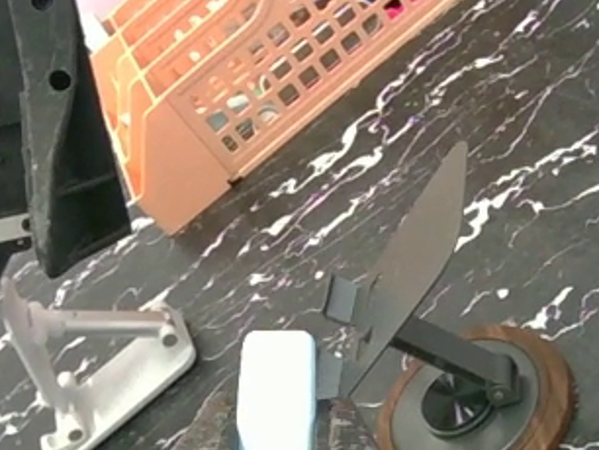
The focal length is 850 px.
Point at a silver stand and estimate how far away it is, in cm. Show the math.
Pixel: (96, 402)
Edge pixels: (30, 373), (185, 323)
Size in pixels = sqrt((185 - 30)^2 + (373 - 323)^2) = 163 px
Actual size: about 9.8 cm
Distance from the camera = focal length * actual size / size in pixels = 850 * 9.8 / 163 = 51.1 cm
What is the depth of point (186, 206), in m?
0.66
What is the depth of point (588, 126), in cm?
46.5
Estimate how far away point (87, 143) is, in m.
0.33
